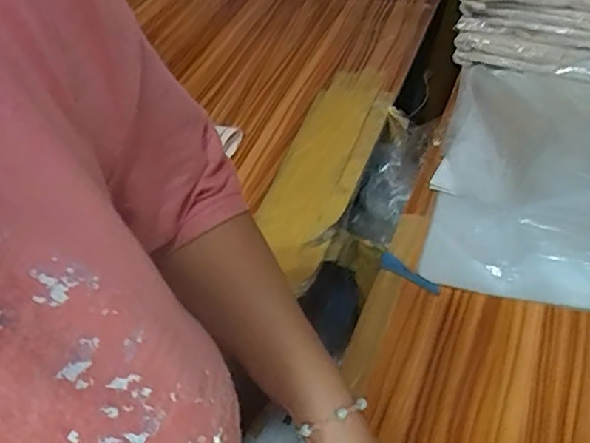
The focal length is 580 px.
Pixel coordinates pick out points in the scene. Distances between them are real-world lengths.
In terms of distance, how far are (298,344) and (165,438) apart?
0.18m

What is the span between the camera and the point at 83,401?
18.0 cm

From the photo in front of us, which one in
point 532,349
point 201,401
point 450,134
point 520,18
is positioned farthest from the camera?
point 520,18

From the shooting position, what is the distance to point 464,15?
2.622 feet

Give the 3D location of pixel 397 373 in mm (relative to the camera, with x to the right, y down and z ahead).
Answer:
(92, 136, 504)

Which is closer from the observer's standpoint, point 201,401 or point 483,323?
point 201,401

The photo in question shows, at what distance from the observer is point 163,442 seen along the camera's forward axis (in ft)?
0.64

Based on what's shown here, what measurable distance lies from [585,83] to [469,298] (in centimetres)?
38.0

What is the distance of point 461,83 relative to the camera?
70.0 cm

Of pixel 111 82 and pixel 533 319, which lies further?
pixel 533 319

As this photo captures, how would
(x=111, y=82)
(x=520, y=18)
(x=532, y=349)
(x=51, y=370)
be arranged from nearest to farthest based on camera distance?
(x=51, y=370) → (x=111, y=82) → (x=532, y=349) → (x=520, y=18)

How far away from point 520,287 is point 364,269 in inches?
7.20

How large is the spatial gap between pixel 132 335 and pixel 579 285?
461 mm

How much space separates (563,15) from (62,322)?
0.74 metres

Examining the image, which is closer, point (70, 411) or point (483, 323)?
point (70, 411)

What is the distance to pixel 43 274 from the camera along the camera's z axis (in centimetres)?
18.2

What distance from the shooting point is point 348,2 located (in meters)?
1.07

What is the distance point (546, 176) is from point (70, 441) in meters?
0.55

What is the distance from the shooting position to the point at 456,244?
1.920ft

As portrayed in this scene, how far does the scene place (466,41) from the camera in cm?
81.2

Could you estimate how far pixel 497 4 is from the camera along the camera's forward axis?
0.77 meters

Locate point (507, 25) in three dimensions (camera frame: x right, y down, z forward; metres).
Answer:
(0.291, -0.266, 0.781)

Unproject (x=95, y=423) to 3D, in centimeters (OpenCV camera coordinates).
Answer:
(-6.1, 6.2, 18.1)
